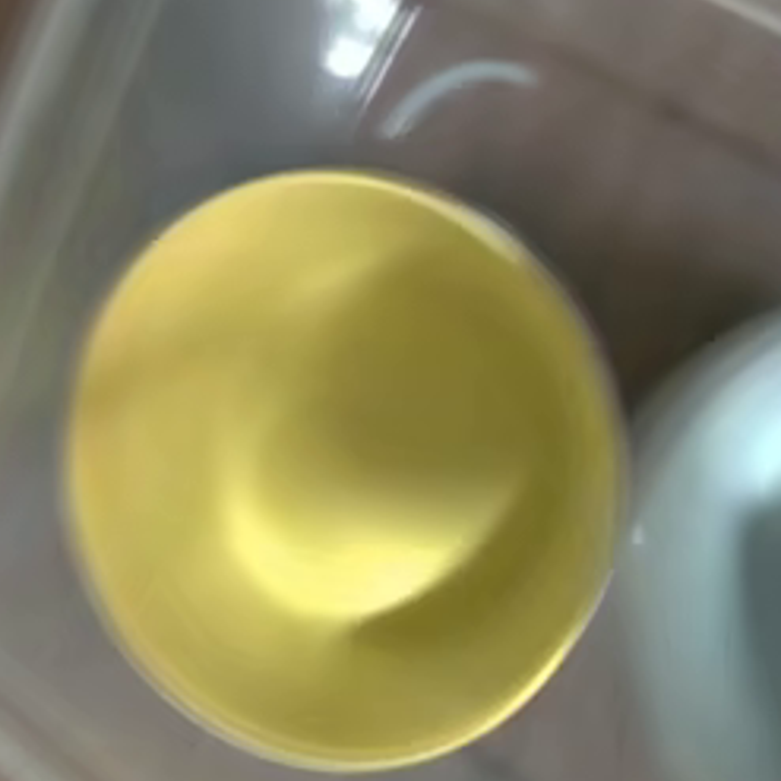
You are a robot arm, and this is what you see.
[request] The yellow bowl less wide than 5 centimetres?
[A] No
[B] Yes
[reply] A
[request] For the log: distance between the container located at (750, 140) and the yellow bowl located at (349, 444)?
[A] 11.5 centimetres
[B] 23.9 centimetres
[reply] A
